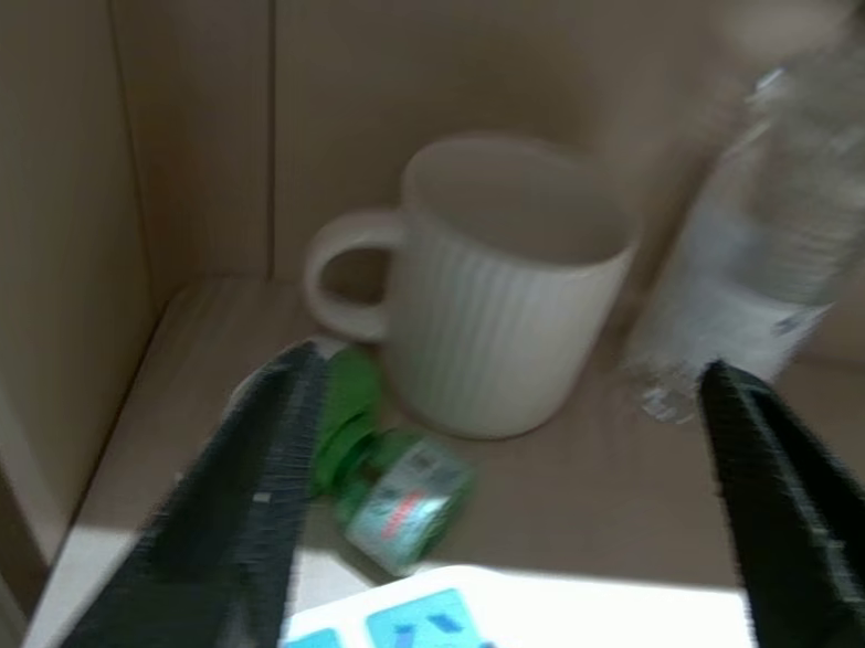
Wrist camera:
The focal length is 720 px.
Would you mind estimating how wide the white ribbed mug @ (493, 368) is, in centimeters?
Roughly 12.4 cm.
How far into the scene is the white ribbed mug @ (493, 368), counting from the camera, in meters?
Its depth is about 0.294 m.
